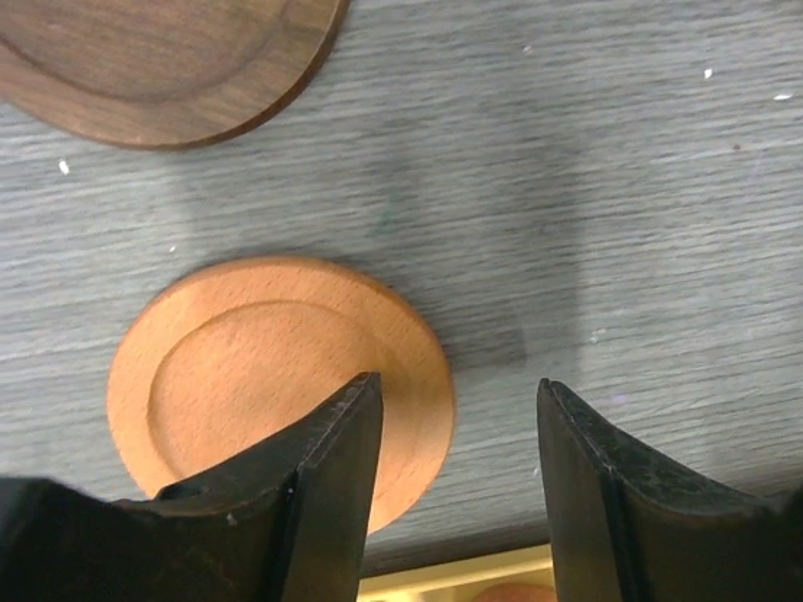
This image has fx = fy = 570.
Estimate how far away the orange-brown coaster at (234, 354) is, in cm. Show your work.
True size ≈ 8.6 cm
Edge pixels: (115, 358), (454, 414)
Size in the image = sqrt((454 - 115)^2 + (414 - 358)^2) = 344 px
Distance = focal length * true size / size in the image = 570 * 8.6 / 344 = 14.2 cm
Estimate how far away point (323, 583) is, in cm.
9.0
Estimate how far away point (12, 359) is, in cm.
14.2
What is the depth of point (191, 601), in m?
0.054
